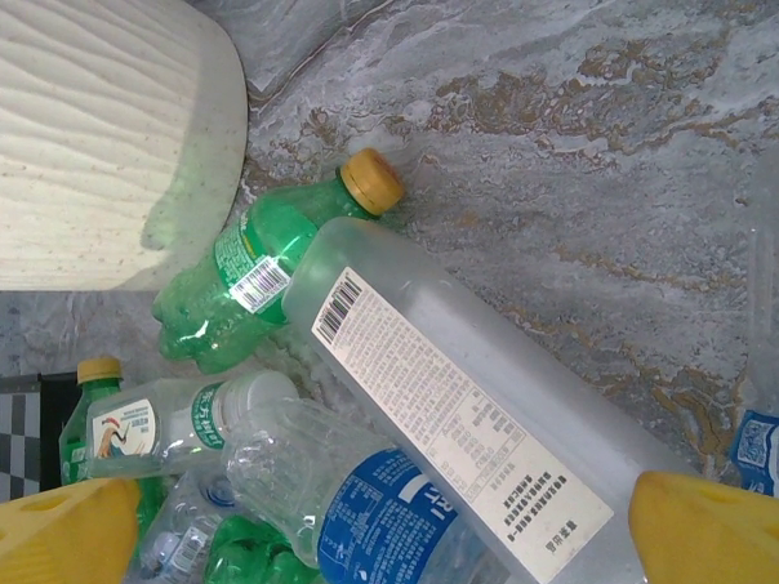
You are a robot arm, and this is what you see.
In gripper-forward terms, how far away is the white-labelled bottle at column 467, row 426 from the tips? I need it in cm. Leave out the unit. 6.3
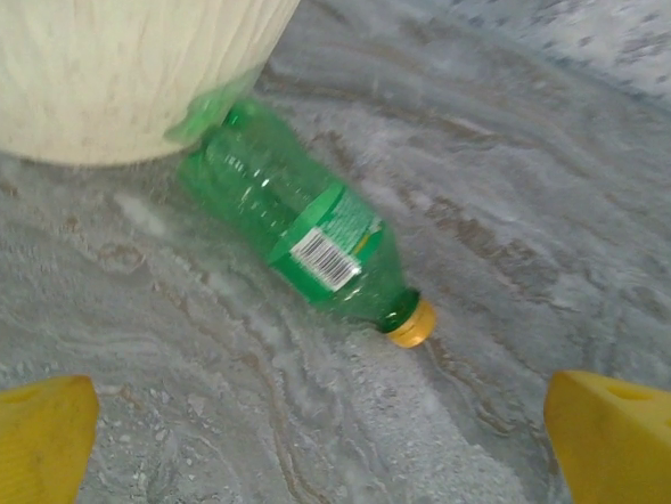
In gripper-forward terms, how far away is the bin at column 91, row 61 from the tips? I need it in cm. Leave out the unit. 10.1
